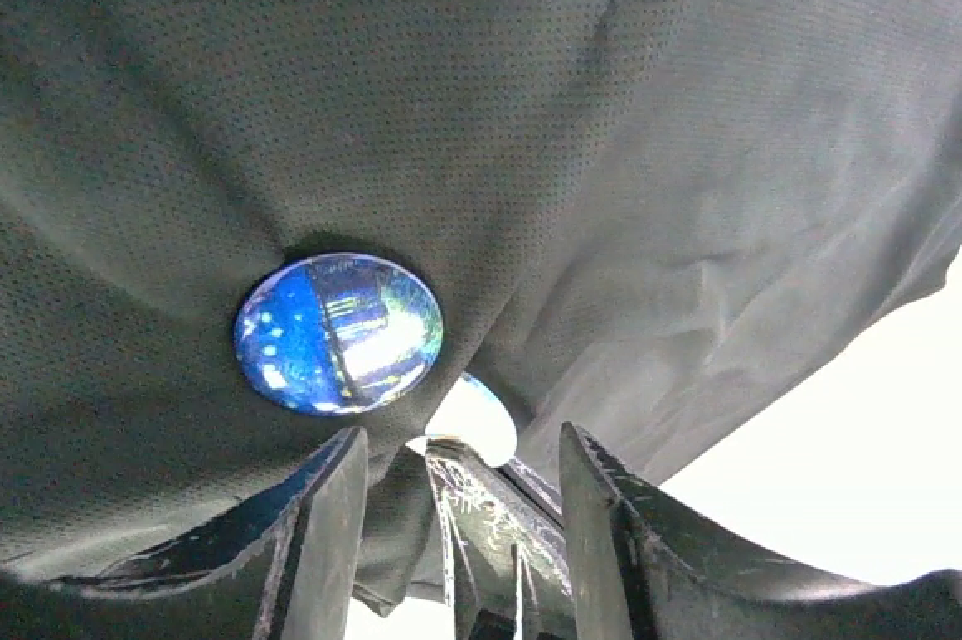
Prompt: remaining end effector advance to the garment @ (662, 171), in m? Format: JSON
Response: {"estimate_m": 0.070}

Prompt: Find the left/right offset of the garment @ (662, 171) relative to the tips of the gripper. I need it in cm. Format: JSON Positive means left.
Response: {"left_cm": -5.5}

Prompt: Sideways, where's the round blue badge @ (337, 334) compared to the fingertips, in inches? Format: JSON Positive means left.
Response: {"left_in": 1.0}

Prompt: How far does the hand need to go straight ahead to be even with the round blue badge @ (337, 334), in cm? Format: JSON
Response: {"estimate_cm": 0.6}

